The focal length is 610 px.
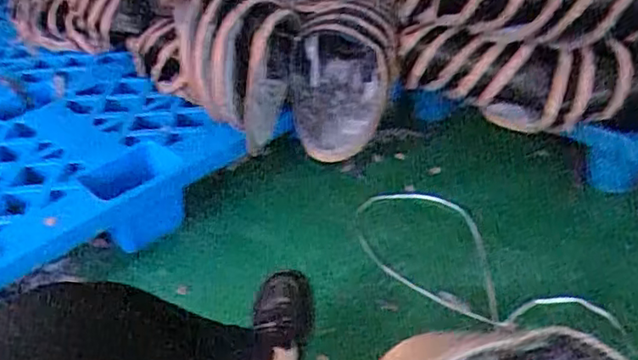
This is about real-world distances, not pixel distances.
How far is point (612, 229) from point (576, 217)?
0.193 ft

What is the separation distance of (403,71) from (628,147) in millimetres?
407

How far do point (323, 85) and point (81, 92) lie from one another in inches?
22.06

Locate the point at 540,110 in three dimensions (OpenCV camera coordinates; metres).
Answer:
(0.379, -0.118, 1.039)

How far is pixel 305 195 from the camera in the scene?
115.1cm

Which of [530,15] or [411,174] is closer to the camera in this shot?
[530,15]

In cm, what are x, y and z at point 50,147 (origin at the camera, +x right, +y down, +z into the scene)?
(-50.1, -6.1, 113.8)

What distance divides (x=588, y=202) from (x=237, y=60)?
26.00 inches

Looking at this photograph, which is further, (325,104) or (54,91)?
(54,91)

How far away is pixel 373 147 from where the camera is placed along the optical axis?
127.2 cm

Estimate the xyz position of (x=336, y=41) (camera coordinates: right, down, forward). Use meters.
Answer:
(0.031, -0.247, 1.083)

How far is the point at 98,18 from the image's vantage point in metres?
1.32

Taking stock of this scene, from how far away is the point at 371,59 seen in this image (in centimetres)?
111.0

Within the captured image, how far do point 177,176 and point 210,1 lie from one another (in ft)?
1.04

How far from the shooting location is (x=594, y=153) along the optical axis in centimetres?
103.5

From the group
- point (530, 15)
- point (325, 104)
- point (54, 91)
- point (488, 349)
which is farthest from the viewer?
point (54, 91)

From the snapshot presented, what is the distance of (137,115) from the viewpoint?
1.20 m

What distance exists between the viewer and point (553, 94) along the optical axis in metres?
1.01

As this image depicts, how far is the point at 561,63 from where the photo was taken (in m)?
1.00

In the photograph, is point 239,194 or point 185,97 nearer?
point 239,194

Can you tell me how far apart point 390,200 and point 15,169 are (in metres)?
0.67

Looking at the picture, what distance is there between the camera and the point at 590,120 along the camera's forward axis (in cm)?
103.1

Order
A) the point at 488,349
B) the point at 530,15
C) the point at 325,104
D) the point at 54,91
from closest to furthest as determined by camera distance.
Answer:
1. the point at 488,349
2. the point at 530,15
3. the point at 325,104
4. the point at 54,91
